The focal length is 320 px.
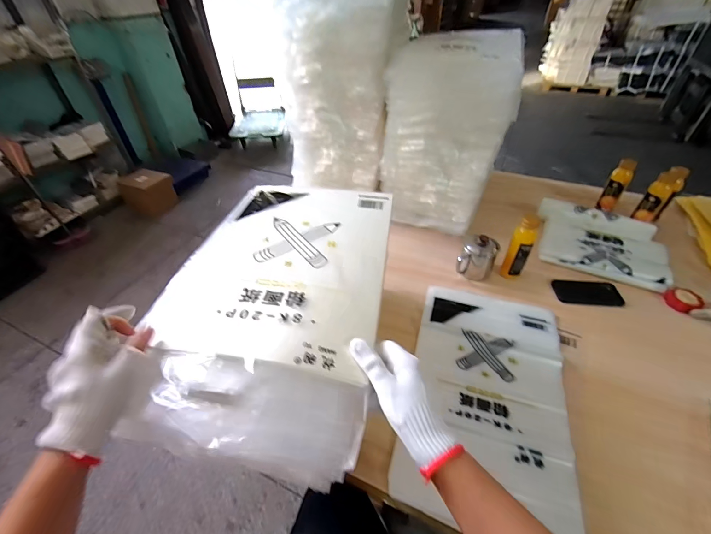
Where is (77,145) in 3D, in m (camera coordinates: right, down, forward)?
(-1.783, -0.778, 2.045)

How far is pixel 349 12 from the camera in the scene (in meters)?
0.65

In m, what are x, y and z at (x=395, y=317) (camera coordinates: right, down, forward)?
(0.090, 0.112, 0.717)

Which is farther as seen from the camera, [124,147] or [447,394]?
[124,147]

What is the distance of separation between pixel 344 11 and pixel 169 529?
62.59 inches

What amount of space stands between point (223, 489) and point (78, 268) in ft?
5.50

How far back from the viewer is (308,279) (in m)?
0.43

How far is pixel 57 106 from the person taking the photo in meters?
1.95

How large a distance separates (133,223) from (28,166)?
0.59 m

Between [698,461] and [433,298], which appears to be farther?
[433,298]

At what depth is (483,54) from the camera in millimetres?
661

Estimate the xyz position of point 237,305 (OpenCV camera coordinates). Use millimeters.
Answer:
(-147, 49, 398)

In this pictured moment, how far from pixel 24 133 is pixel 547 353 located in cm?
274.0

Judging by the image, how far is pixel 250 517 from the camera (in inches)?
43.44

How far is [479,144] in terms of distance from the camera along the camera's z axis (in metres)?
0.74

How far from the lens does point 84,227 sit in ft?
6.71

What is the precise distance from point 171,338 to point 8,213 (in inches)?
92.50

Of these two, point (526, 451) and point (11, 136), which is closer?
point (526, 451)

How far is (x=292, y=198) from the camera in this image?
0.59 metres

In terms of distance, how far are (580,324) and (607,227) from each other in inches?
14.14

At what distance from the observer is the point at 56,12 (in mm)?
1846

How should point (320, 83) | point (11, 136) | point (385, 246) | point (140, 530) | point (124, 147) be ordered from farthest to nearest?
point (124, 147), point (11, 136), point (140, 530), point (320, 83), point (385, 246)

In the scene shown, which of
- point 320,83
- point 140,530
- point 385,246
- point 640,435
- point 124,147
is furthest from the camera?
point 124,147
